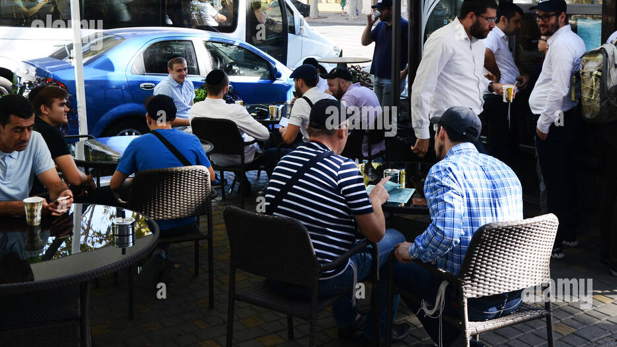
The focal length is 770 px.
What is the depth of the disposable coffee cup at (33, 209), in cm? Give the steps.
Opposite edges: (33, 196), (33, 226)
Physical span: about 14.9 cm
Span in the image = 226 - 196 = 30 px
Depth = focal length * physical span / span in the image = 770 * 14.9 / 30 = 382.4 cm
